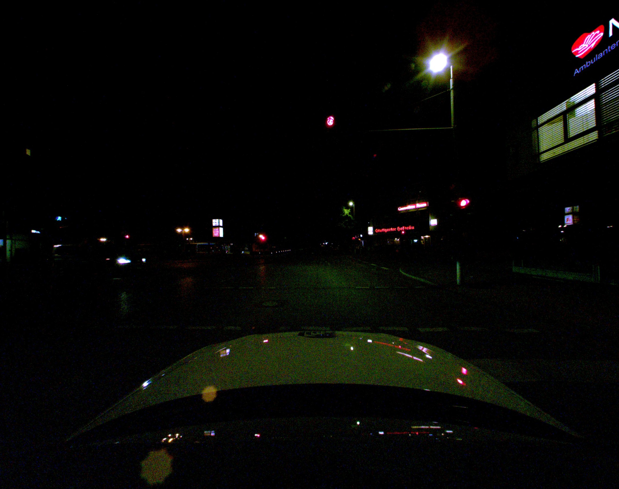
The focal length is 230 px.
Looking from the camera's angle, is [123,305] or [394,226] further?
[394,226]

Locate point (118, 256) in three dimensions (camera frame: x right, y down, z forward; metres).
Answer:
(-11.60, 0.78, 13.76)

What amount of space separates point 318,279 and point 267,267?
7440 mm

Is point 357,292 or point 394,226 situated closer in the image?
point 357,292

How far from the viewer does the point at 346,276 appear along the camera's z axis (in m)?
11.2

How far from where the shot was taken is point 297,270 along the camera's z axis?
14.0 m

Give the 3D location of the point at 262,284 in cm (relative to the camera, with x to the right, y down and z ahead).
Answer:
(-204, 161, 915)

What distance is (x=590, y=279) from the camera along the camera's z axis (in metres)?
7.40

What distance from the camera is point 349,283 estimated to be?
30.2ft

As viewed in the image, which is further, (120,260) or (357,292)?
(120,260)

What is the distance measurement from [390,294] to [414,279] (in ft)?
11.7

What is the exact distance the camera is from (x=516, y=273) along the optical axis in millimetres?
9905

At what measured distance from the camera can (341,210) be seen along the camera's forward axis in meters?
38.1

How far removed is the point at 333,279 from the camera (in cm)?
1031

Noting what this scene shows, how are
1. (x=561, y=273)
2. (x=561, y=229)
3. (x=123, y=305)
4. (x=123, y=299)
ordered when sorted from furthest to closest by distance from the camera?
(x=561, y=229) → (x=561, y=273) → (x=123, y=299) → (x=123, y=305)

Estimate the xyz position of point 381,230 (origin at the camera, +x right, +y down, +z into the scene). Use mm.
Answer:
(11429, -2103, 39081)

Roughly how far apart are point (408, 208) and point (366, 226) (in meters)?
15.0

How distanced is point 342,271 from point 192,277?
26.8 ft

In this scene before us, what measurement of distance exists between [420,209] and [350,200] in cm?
1310

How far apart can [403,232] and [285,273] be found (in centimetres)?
2229

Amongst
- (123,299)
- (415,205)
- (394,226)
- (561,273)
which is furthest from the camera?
(394,226)

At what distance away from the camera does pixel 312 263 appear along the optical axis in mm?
19938

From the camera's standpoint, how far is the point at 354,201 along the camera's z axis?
1558 inches
